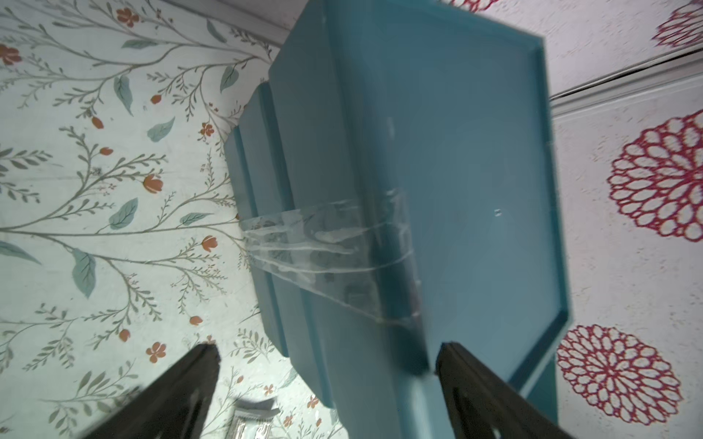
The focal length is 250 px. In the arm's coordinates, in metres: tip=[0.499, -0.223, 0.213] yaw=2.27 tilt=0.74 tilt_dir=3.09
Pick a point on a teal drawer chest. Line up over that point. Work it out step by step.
Teal drawer chest: pixel (438, 171)
Going straight down, the gripper lands at: (233, 275)
Error right in the picture ≈ 0.045 m
Error up in the picture ≈ 0.071 m
Picture right, in the arm's axes = (cos(yaw), sin(yaw)) = (cos(2.27), sin(2.27)) = (-0.644, 0.765)
Picture up, in the arm's axes = (-sin(yaw), cos(yaw)) = (-0.765, -0.644)
Move = error right × picture right + error up × picture up = 0.045 × (-0.644, 0.765) + 0.071 × (-0.765, -0.644) = (-0.083, -0.011) m
New position = tip + move = (0.499, -0.223) + (-0.083, -0.011) = (0.416, -0.234) m
Length of the move = √((-0.083)² + (-0.011)²) = 0.084 m
Lined up before the move (within 0.02 m)? 0.084 ≥ 0.02, so no
